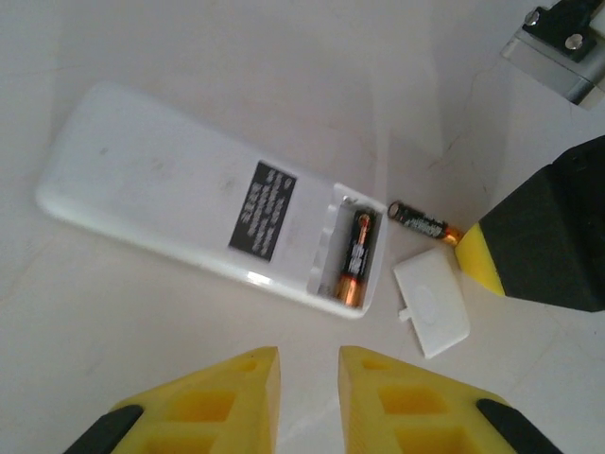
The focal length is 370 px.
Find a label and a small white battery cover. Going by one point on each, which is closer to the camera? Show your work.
Label: pixel (257, 229), depth ≈ 14.0 cm
Small white battery cover: pixel (427, 281), depth ≈ 18.5 cm
Compare the depths: 14.0 < 18.5
Closer: label
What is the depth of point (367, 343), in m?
0.171
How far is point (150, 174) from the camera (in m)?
0.129
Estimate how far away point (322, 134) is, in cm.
18.4
